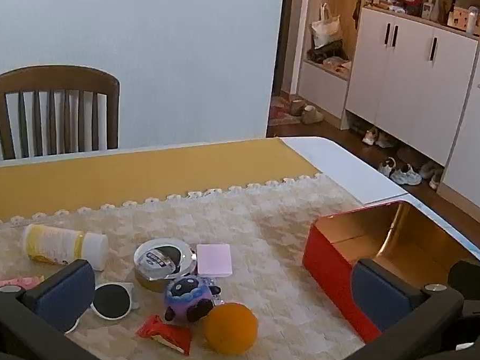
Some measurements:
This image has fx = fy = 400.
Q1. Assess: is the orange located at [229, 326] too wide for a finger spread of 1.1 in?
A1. Yes

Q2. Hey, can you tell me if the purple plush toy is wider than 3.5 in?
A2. No

